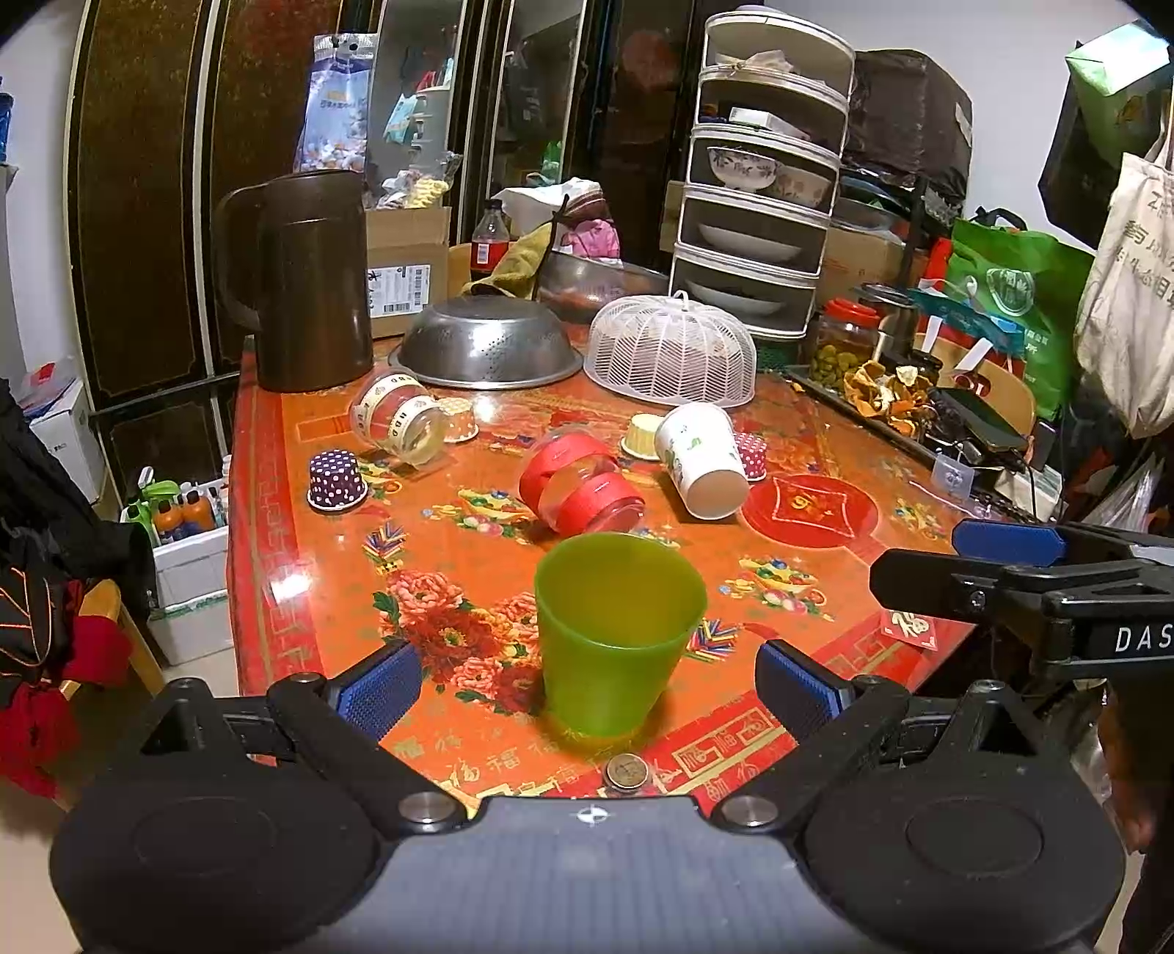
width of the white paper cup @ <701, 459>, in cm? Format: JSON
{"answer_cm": 5.6}
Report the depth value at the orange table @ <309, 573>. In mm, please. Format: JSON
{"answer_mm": 322}
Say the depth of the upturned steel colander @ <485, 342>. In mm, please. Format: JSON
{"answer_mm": 592}
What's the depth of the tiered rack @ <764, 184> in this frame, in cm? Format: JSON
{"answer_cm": 61.8}
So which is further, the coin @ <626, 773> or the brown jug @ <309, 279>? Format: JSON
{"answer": "brown jug"}
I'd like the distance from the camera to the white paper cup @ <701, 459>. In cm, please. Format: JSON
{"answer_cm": 39.6}
